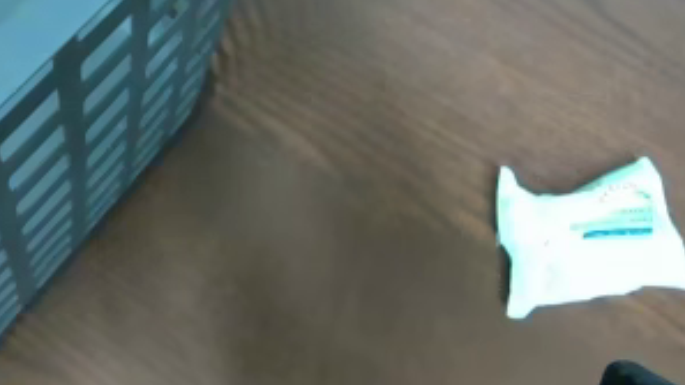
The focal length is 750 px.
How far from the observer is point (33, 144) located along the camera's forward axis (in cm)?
22.7

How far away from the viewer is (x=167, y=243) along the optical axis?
429 mm

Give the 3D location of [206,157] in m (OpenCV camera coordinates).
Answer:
(-0.085, -0.021, 0.457)

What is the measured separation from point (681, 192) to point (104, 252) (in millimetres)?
374

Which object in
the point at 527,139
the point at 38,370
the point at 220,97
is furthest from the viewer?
the point at 527,139

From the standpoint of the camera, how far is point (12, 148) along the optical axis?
0.21 meters

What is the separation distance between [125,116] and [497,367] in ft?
0.85

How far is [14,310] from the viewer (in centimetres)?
35.5

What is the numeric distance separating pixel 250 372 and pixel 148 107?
0.16m

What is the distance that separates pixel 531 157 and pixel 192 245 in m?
0.23

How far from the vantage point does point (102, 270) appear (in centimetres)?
41.4

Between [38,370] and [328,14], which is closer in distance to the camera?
[38,370]

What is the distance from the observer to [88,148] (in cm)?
28.8

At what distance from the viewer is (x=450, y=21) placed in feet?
1.79

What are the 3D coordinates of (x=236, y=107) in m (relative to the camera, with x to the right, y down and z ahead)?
(-0.069, -0.055, 0.477)

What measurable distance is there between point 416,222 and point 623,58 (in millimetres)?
216

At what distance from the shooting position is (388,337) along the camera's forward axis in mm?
438

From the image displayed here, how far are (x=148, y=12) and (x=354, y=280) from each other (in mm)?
241

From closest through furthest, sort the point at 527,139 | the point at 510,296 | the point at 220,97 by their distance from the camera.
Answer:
the point at 510,296 → the point at 220,97 → the point at 527,139

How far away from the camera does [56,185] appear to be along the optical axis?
28.0cm

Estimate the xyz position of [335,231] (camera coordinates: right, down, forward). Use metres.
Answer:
(-0.006, 0.023, 0.456)

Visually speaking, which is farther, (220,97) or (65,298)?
(220,97)

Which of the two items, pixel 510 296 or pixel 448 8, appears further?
pixel 448 8
